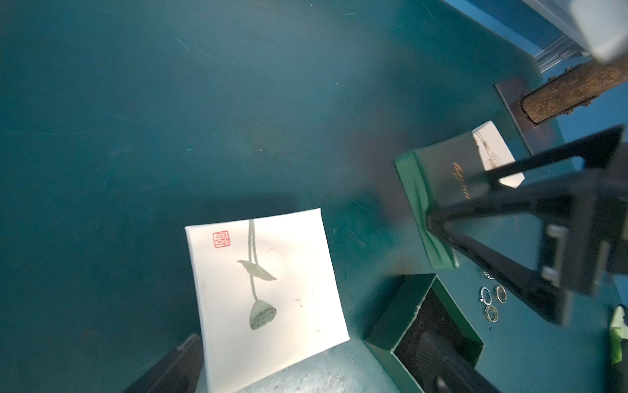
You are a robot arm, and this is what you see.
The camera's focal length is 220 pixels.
Question: From the gripper, is the white box at column 260, row 334 toward the left or right edge of the image?
Answer: Left

Question: The dark green box at column 397, row 318 doesn't move, so does the white box at column 260, row 334 have to travel farther from the camera or closer to the camera to get to it?
Answer: Farther

Question: In the wrist camera image, does the dark green box at column 397, row 318 need to be moved right or left to be at the white box at column 260, row 334?
Answer: Left

Question: robot gripper, avoid the white box at column 260, row 334: which vertical image direction?
Answer: Up

